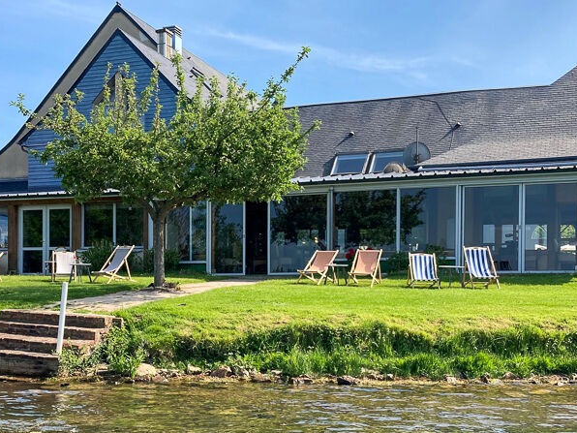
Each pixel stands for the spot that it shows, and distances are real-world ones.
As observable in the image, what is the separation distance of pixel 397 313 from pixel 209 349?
111 inches

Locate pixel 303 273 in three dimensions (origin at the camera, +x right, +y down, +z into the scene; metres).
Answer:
(0.32, 1.25, 16.61)

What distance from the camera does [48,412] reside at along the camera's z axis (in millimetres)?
7774

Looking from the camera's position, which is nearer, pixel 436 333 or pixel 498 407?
pixel 498 407

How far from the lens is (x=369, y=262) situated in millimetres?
16435

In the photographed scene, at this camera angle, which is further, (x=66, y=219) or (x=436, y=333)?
(x=66, y=219)

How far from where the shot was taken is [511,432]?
718cm

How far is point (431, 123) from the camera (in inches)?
993

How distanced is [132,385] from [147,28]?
23796 mm

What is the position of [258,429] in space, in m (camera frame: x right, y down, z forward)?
(-0.29, 2.03, 7.18)

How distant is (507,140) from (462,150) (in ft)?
4.73

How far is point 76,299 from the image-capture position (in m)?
12.8

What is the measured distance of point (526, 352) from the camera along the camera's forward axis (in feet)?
33.8

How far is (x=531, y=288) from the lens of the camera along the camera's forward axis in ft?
49.0

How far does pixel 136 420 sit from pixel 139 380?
7.34ft

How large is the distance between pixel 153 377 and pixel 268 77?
6651mm

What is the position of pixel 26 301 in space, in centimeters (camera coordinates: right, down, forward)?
(-435, 142, 1227)

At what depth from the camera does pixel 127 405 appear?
26.8 feet

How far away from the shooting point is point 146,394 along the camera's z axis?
28.9 ft

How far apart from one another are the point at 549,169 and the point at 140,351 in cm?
1110

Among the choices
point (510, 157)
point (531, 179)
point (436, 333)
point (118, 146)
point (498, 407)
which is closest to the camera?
point (498, 407)

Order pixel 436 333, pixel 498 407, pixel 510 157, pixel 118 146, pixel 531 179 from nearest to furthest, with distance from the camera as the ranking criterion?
pixel 498 407
pixel 436 333
pixel 118 146
pixel 531 179
pixel 510 157

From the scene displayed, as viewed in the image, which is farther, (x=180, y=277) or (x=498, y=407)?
(x=180, y=277)
